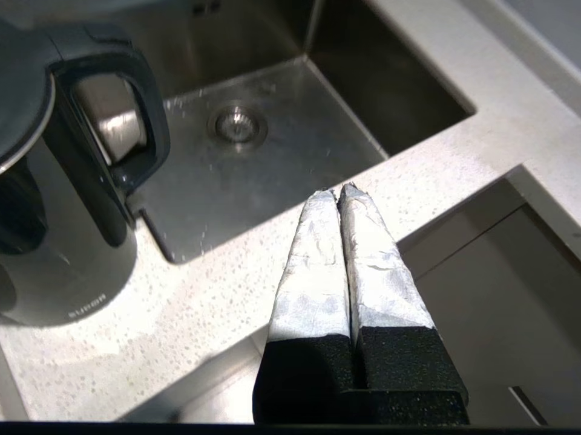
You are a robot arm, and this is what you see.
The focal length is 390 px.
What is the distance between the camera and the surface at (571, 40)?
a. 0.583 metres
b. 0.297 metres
a.
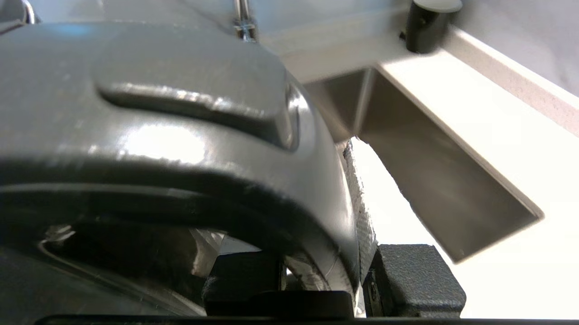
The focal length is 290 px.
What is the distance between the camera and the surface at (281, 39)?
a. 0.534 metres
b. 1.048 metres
a.
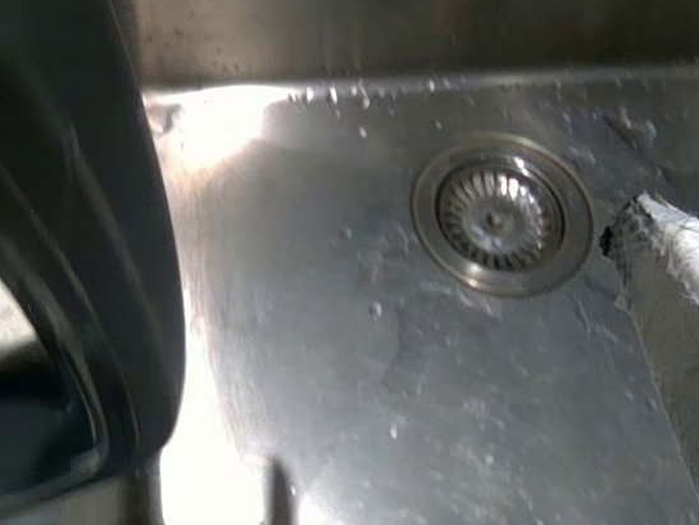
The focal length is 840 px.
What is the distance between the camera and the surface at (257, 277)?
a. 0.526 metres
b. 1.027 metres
a.
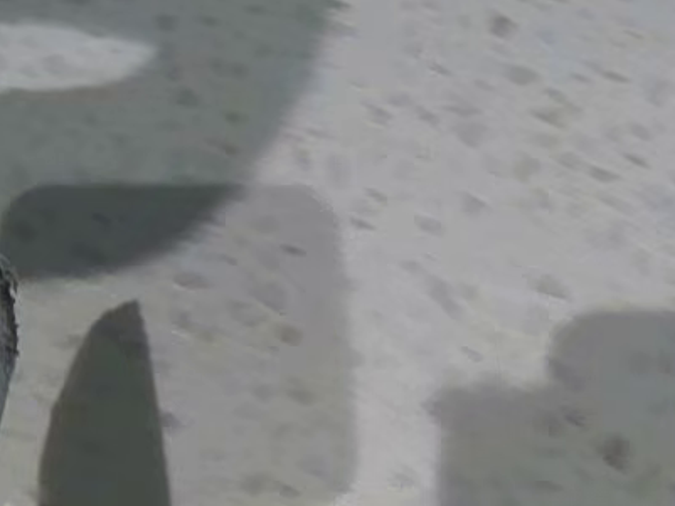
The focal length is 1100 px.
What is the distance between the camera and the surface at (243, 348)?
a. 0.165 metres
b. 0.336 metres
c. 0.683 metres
a.
